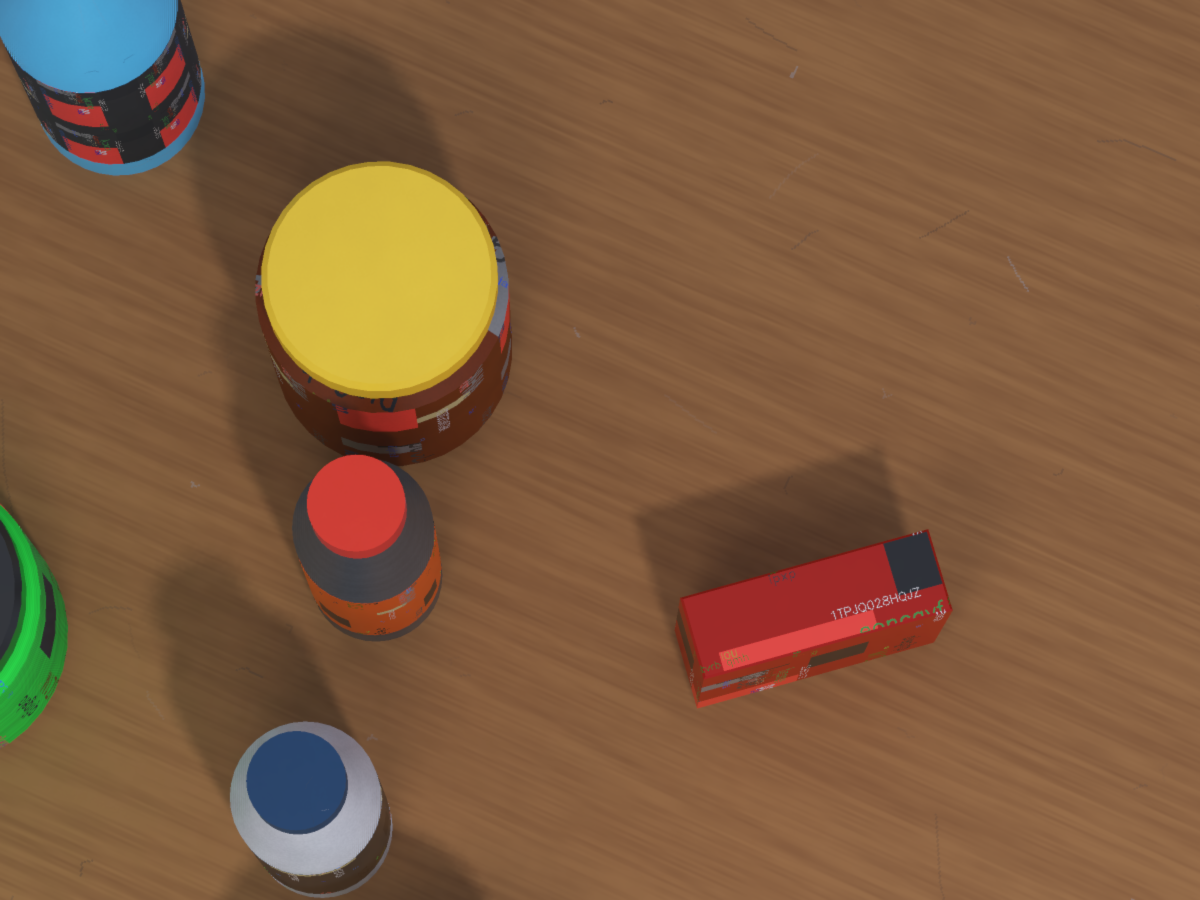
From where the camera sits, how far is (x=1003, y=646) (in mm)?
1400

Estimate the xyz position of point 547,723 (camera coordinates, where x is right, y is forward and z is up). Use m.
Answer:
(-0.018, 1.394, -0.092)

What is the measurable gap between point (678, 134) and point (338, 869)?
0.963 ft

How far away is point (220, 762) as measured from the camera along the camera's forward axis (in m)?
1.39

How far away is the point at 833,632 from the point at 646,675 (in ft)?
0.30

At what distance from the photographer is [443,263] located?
4.284 feet

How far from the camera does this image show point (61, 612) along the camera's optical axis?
1.38m

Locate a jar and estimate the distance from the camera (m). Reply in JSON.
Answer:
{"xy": [386, 312], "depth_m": 1.303}

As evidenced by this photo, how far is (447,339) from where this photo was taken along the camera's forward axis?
1.30m

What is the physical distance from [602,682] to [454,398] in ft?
0.41

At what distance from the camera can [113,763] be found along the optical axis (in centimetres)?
139.0

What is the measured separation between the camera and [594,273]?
4.672 feet

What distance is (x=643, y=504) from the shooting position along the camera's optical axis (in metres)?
1.41

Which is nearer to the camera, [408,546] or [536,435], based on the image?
[408,546]

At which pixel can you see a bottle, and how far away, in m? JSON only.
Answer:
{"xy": [368, 548], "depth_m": 1.266}

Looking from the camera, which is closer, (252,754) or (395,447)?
(252,754)

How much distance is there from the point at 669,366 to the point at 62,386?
0.678 ft

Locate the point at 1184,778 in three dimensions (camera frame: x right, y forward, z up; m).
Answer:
(0.196, 1.392, -0.110)
